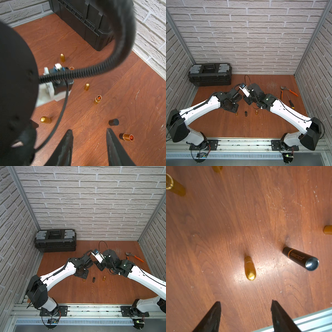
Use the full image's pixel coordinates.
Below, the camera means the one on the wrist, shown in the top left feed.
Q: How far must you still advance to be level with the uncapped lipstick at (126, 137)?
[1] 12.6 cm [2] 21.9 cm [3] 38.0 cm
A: 1
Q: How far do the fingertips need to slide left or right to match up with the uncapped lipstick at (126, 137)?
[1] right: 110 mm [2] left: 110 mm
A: 1
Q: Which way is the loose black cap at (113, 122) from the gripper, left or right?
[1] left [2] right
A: 2
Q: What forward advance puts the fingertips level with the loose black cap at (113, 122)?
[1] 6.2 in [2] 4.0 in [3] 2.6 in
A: 1
